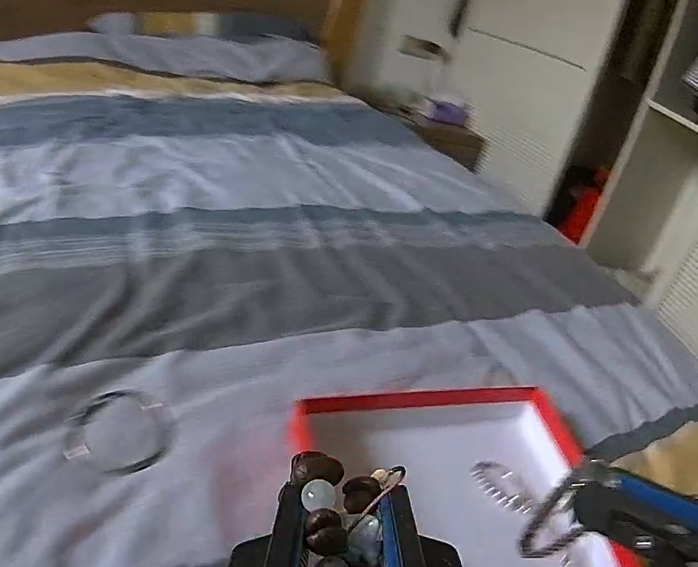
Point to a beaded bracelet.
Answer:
(333, 517)

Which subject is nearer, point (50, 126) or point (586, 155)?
point (50, 126)

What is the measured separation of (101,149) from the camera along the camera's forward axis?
28.61 inches

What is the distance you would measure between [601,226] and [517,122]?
0.492 metres

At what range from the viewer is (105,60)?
115.8 centimetres

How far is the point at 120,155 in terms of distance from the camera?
719mm

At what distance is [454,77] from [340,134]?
1.210 m

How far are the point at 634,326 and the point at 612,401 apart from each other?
0.649 ft

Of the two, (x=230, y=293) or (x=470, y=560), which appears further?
(x=230, y=293)

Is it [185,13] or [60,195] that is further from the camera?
[185,13]

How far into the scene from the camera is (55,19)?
1256 millimetres

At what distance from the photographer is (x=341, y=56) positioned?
1744mm

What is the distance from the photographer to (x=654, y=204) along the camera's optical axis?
1.560 meters

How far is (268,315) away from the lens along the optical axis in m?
0.443

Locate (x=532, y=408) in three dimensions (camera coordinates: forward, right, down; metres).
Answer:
(0.385, 0.152, 0.099)

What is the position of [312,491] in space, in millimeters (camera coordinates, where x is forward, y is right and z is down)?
(103, -8, 45)

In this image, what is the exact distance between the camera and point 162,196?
0.612m

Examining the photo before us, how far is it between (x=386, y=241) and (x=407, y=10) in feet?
5.292

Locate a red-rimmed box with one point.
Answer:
(559, 423)

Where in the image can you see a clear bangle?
(121, 432)
